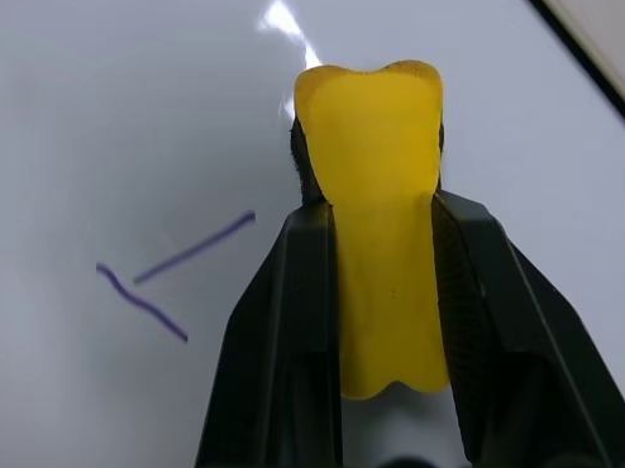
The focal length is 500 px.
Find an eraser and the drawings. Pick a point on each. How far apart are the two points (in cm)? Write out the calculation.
Eraser: at (371, 196), depth ≈ 9.6 cm
Drawings: at (196, 249), depth ≈ 13.6 cm
Difference in the image plane ≈ 4.8 cm
Depth difference = 13.6 − 9.6 = 4.0 cm
Distance = √(difference in the image plane² + depth difference²) = √(4.8² + 4.0²) = 6.2 cm
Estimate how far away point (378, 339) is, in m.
0.092
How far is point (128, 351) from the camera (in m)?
0.130
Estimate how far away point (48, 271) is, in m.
0.136
